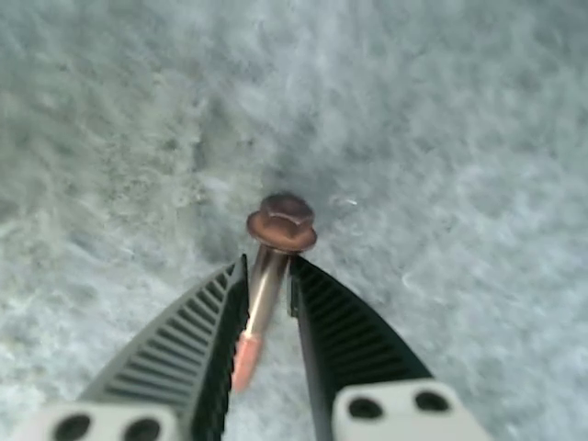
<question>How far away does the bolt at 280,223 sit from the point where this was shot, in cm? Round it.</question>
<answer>~11cm</answer>
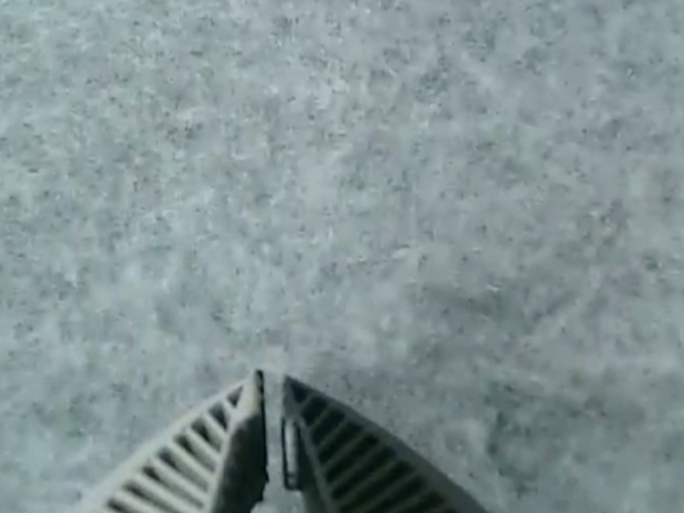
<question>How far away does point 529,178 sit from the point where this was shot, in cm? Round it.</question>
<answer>~19cm</answer>
